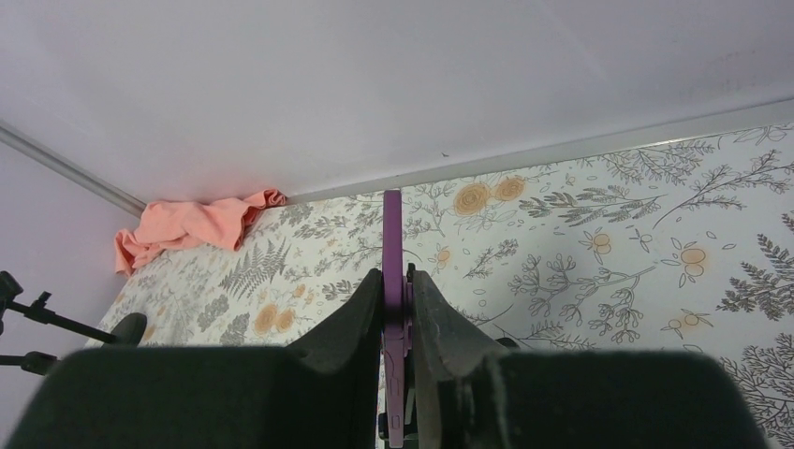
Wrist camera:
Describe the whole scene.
Dark gripper jaws hold a thin, upright purple-pink object above a white surface printed with leaves, branches and round orange-tan flowers. A crumpled coral cloth lies near the back at the left, and some black rod-like parts show at the left edge. Plain pale walls rise behind the surface.
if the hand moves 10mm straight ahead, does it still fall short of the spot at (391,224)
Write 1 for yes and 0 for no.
1
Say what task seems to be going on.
The gripper seems to be picking up or moving a thin purple-pink object over a patterned surface.
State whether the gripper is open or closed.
The gripper looks closed around a thin object.
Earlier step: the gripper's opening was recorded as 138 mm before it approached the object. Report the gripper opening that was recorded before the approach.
138 mm
